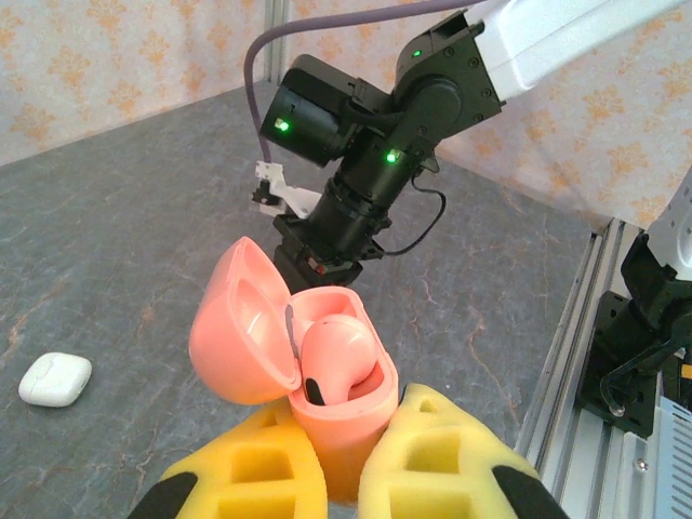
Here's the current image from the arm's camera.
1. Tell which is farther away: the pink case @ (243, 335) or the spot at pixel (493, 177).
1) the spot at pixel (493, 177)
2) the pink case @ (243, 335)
1) the spot at pixel (493, 177)
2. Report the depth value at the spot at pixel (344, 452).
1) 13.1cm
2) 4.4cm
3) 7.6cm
3) 7.6cm
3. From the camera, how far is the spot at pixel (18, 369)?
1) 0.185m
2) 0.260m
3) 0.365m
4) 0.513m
3) 0.365m
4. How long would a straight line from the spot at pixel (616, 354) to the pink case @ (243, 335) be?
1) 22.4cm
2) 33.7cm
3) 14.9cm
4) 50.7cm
4) 50.7cm
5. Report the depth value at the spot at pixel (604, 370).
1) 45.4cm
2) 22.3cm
1) 45.4cm
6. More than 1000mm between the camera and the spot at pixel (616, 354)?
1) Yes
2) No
2) No
